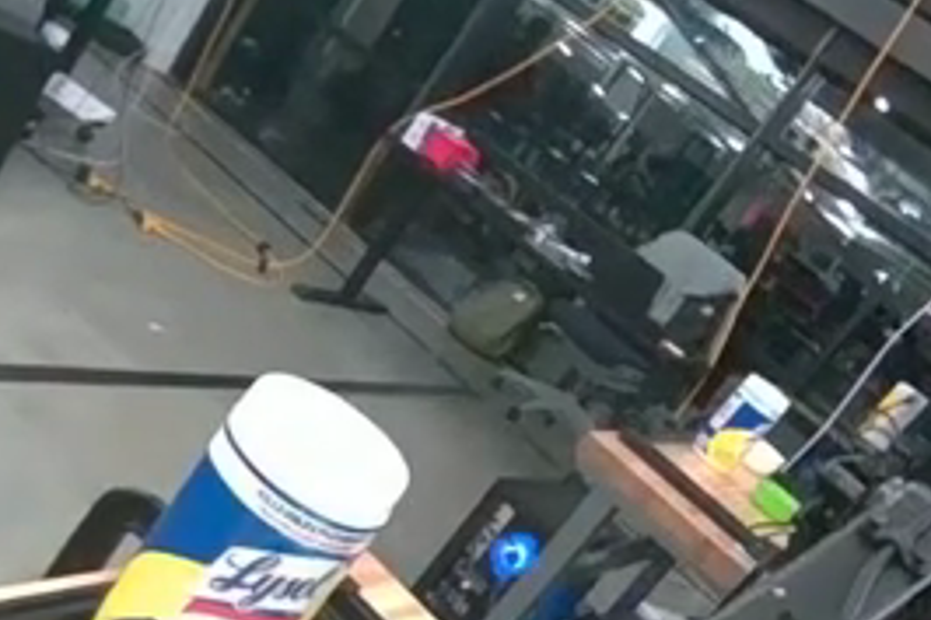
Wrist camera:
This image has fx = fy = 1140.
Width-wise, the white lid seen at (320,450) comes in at 10.3 cm.
